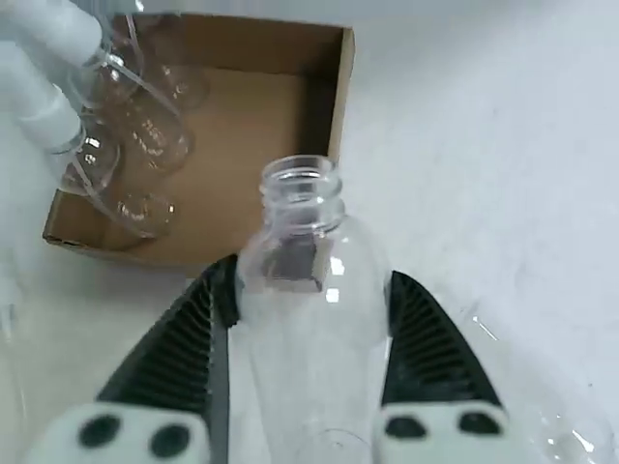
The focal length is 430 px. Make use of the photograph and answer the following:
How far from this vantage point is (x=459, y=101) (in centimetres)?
32.3

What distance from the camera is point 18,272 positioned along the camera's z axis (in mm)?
291

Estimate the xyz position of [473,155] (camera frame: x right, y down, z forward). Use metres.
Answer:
(0.109, -0.054, 0.308)

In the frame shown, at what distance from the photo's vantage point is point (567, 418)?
0.25 metres

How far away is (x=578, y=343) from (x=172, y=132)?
29.8cm

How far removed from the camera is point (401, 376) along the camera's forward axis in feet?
0.31

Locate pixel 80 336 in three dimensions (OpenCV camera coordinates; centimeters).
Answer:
(-14.9, 6.6, 27.5)

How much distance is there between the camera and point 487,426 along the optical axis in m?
0.08

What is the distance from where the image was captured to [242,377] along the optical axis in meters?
0.26

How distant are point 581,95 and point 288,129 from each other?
0.708 feet

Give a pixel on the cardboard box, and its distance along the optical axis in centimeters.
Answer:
[262,107], 32.0 centimeters

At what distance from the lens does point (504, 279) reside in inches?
10.98

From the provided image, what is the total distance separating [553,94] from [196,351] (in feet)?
1.07

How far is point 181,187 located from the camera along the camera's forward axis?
0.30m

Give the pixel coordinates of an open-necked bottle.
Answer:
(302, 227)

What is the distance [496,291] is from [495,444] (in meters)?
0.22
